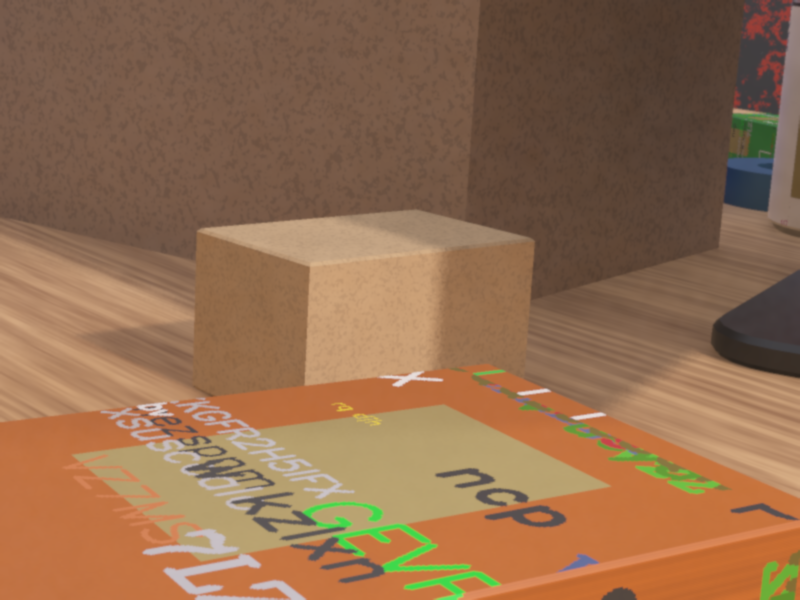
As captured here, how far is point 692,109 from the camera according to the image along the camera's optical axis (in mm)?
620

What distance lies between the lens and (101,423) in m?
0.26

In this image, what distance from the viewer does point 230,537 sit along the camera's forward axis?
0.22m

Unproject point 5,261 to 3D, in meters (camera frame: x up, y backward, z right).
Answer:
(0.014, -0.556, -0.143)

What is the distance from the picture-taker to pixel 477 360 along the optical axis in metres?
0.41

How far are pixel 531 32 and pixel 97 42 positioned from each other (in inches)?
7.04

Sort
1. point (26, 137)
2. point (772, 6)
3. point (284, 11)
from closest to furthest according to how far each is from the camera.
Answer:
point (284, 11)
point (26, 137)
point (772, 6)

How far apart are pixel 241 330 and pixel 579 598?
0.636 feet

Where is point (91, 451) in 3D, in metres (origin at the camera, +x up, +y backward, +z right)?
(-0.025, -0.250, -0.050)

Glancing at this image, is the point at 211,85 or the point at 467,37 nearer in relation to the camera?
the point at 467,37

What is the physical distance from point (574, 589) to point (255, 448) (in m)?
0.07

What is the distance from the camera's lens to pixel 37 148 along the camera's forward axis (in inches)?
24.40

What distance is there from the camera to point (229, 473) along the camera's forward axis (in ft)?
0.80

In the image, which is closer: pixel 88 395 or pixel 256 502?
pixel 256 502

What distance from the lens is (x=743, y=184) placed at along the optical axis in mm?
777

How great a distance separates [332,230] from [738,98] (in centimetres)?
285.9

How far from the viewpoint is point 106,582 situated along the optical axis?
0.20 metres

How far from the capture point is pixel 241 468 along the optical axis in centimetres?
24.6

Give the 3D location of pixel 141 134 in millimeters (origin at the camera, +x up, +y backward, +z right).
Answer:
(63, -583, -98)

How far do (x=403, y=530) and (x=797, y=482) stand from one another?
0.17m

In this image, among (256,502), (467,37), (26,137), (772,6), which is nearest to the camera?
(256,502)

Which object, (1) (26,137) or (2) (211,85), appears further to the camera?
(1) (26,137)

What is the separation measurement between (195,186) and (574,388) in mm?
196
